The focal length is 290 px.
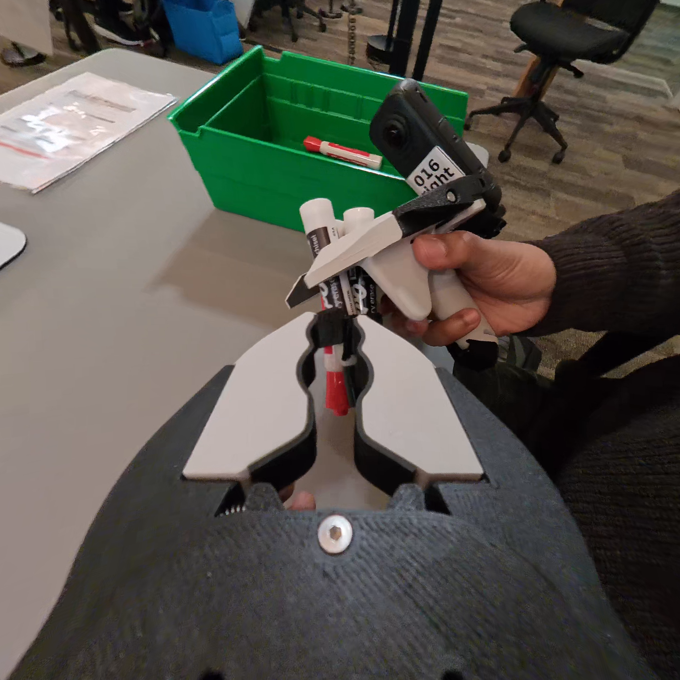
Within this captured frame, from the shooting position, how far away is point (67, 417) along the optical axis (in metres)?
0.230

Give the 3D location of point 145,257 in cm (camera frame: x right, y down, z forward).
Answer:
(-21.7, -9.2, 31.8)

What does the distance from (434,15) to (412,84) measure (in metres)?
2.545

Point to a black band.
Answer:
(323, 331)

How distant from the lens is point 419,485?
6.3cm

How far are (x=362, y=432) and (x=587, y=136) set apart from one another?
10.164 feet

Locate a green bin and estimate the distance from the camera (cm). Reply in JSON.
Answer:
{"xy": [257, 176], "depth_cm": 29.9}

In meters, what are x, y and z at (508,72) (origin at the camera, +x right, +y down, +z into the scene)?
(1.522, -2.419, 2.579)

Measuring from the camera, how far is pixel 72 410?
0.234 metres

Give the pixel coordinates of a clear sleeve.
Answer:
[73, 125]

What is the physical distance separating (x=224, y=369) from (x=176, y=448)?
0.099 ft

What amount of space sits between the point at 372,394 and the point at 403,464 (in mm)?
23

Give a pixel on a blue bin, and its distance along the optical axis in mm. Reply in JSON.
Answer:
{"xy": [202, 26], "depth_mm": 1982}

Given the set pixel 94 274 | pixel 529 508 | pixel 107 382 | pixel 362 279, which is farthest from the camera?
pixel 94 274

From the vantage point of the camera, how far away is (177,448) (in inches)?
2.70

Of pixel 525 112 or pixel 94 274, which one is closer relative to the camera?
pixel 94 274

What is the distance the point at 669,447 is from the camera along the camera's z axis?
19.2 centimetres

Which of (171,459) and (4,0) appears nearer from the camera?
(171,459)

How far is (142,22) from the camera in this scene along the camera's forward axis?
207.2 centimetres

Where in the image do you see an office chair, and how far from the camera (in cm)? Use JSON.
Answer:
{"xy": [559, 44], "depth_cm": 141.6}

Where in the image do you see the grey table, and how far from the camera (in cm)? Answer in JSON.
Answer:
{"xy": [110, 312], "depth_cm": 28.0}

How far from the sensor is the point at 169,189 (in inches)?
14.77

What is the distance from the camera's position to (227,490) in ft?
0.198
